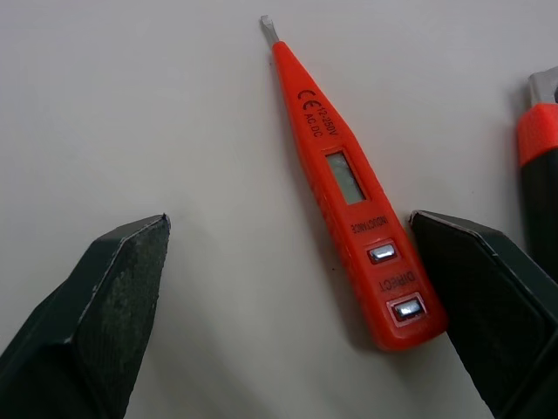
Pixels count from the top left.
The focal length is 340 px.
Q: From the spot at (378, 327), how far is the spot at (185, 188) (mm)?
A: The estimated distance from the spot at (185, 188) to the spot at (378, 327) is 70 mm.
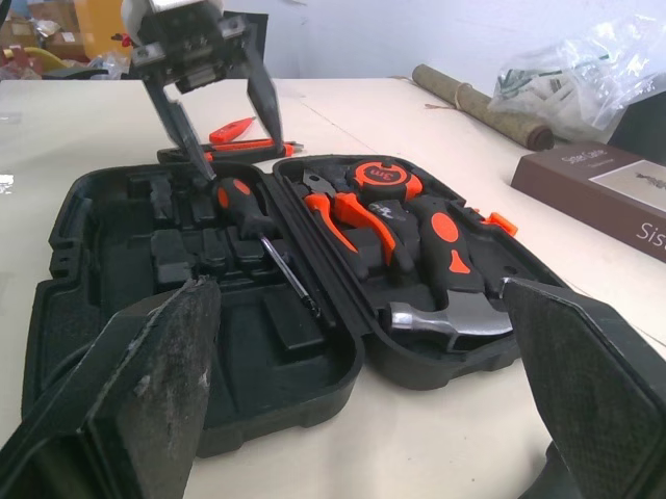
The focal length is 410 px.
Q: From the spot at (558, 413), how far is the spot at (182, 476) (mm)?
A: The estimated distance from the spot at (182, 476) to the spot at (558, 413) is 69 mm.
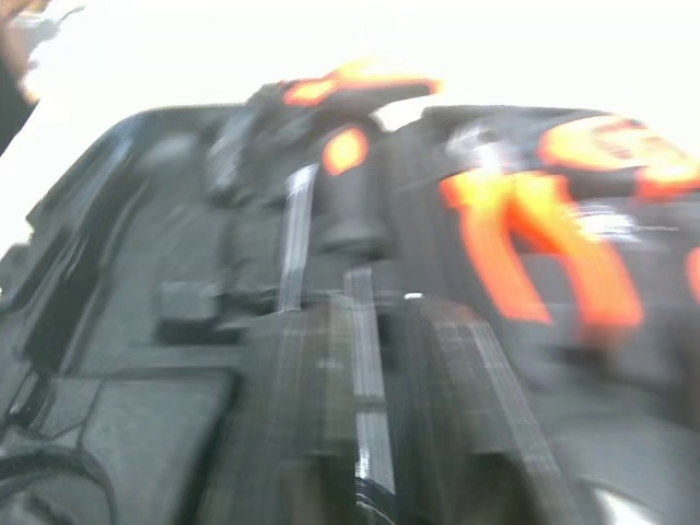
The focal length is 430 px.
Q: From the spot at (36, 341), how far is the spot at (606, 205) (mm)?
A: The estimated distance from the spot at (606, 205) to the spot at (36, 341) is 218 mm.
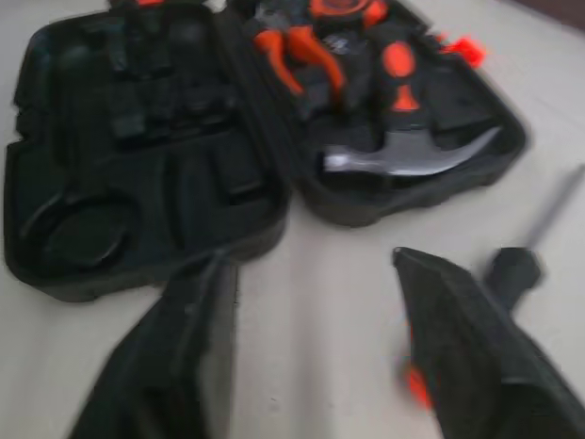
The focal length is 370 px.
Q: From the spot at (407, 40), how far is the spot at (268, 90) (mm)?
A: The estimated distance from the spot at (268, 90) to the spot at (407, 40) is 110 mm.
